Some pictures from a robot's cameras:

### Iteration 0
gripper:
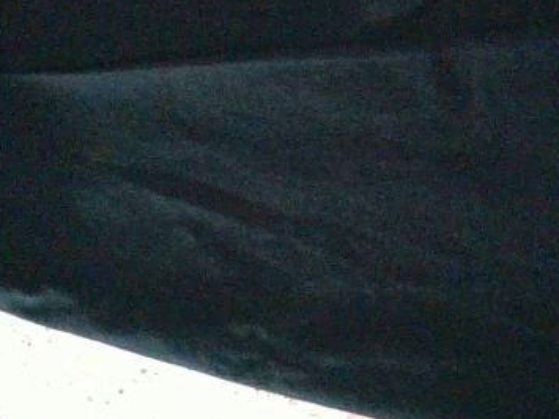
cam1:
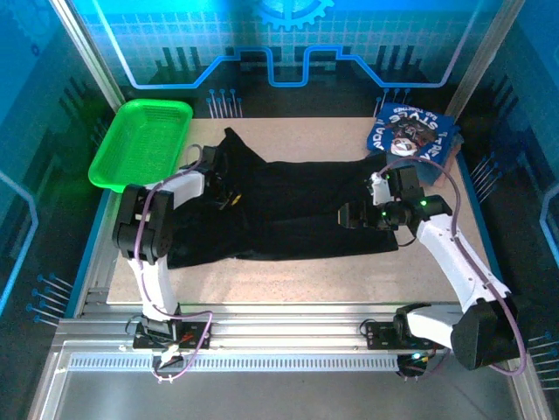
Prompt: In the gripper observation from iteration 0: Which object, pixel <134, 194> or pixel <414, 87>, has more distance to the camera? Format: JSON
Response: {"value": "pixel <134, 194>"}


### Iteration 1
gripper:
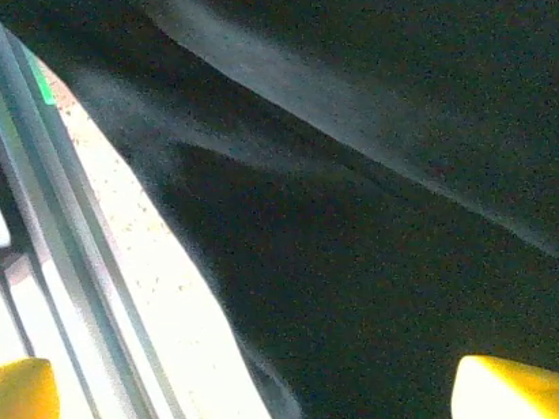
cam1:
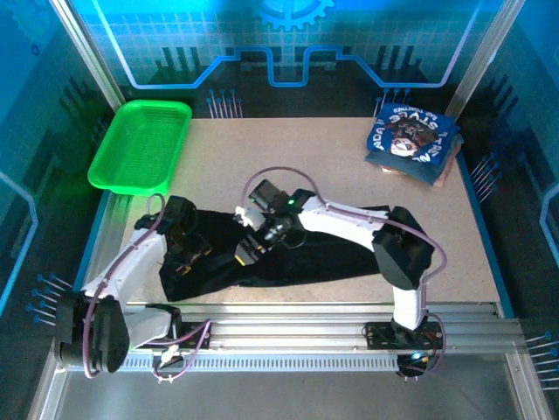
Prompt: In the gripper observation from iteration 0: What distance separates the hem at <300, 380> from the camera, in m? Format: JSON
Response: {"value_m": 0.254}

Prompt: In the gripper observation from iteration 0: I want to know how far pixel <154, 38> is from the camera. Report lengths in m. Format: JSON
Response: {"value_m": 0.293}

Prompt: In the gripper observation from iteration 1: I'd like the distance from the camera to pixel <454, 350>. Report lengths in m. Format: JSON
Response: {"value_m": 0.166}

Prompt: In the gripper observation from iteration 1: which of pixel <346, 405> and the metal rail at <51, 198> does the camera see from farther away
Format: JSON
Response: {"value": "metal rail at <51, 198>"}

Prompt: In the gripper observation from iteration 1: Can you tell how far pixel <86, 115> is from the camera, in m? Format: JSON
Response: {"value_m": 0.238}

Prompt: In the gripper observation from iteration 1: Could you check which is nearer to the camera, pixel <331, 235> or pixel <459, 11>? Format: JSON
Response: {"value": "pixel <459, 11>"}

